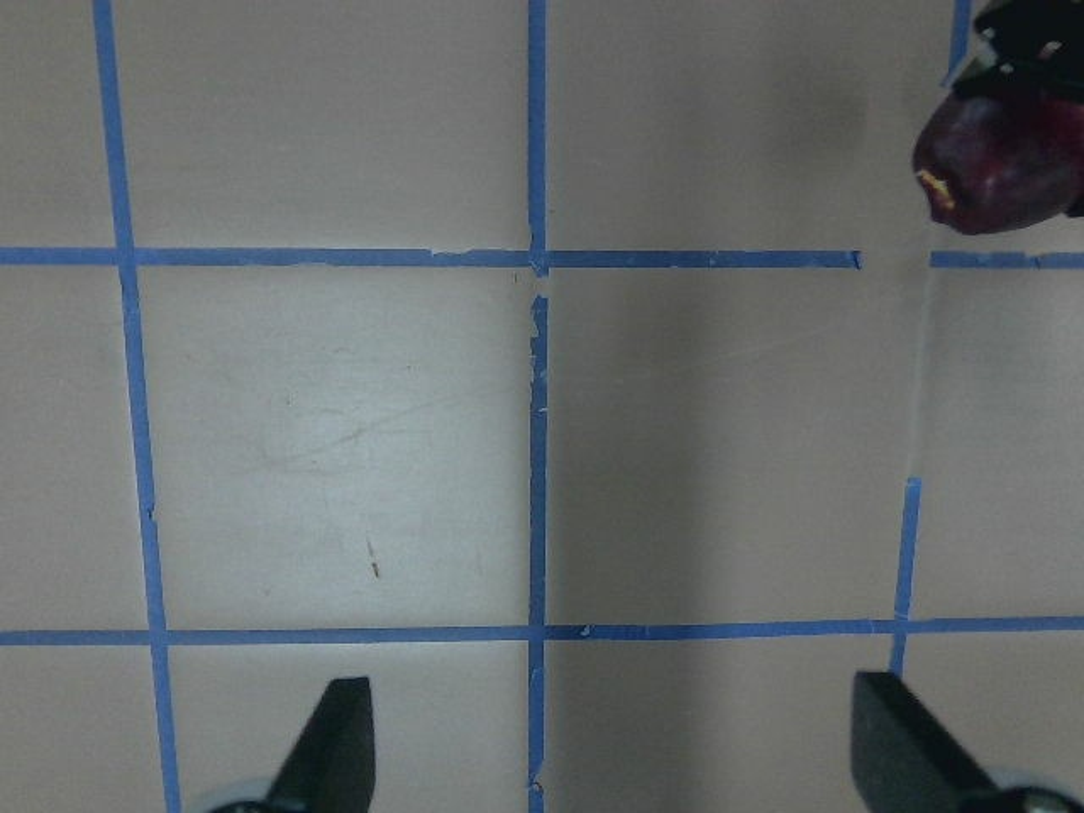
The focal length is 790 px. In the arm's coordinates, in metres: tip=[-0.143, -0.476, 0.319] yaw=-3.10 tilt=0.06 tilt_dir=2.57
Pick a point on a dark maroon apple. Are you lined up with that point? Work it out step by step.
Dark maroon apple: pixel (1000, 156)
Spot straight below the gripper: (545, 426)
Gap right in the picture ≈ 0.210 m
Gap up in the picture ≈ 0.138 m
Picture right, in the arm's axes = (cos(yaw), sin(yaw)) = (cos(-3.10), sin(-3.10)) = (-0.999, -0.042)
Picture up, in the arm's axes = (-sin(yaw), cos(yaw)) = (0.042, -0.999)
Move = gap right * picture right + gap up * picture up = 0.210 * (-0.999, -0.042) + 0.138 * (0.042, -0.999) = (-0.204, -0.147) m
New position = tip + move = (-0.143, -0.476) + (-0.204, -0.147) = (-0.347, -0.623) m
Distance to move = sqrt((-0.204)^2 + (-0.147)^2) = 0.251 m
Lined up (within 0.02 m)? 0.251 >= 0.02, so no
